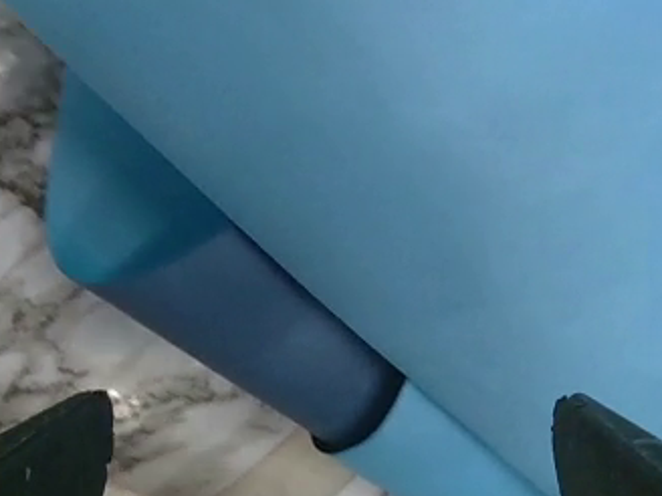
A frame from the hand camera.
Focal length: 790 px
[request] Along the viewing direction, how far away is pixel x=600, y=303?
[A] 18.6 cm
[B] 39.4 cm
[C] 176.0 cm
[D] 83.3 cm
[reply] A
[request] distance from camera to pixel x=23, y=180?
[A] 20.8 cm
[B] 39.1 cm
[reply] A
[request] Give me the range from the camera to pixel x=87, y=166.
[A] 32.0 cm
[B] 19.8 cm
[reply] B
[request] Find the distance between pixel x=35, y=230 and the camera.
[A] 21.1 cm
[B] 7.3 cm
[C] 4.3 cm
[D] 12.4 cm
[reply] A
